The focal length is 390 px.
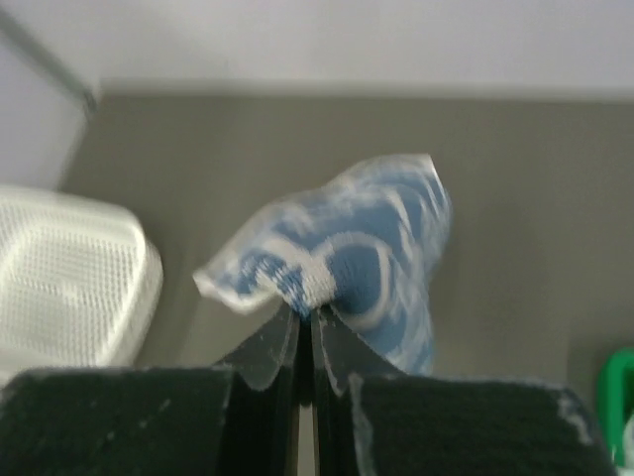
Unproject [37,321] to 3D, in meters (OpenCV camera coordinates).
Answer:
(-0.404, 0.116, 0.553)

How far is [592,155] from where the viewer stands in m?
0.477

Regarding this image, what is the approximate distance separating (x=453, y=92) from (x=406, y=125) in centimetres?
8.1

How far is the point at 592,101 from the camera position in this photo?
49.8 cm

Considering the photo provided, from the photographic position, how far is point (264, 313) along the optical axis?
0.499m

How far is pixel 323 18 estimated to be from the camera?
51.9cm

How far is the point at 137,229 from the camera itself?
1.648 ft

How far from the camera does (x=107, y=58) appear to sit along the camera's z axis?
696mm

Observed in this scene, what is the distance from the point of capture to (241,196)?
1.838 feet

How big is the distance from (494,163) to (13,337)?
0.711m

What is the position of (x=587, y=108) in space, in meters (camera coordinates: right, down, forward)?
(0.351, -0.172, 0.497)

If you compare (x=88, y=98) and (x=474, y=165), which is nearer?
(x=474, y=165)

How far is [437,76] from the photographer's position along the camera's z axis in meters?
0.558

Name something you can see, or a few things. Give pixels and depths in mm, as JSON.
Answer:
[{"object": "towel", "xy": [367, 263], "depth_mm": 137}]

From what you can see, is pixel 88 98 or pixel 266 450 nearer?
pixel 266 450

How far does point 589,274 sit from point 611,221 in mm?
71

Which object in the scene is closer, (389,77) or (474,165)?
(474,165)

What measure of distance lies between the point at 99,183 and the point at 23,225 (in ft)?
0.454
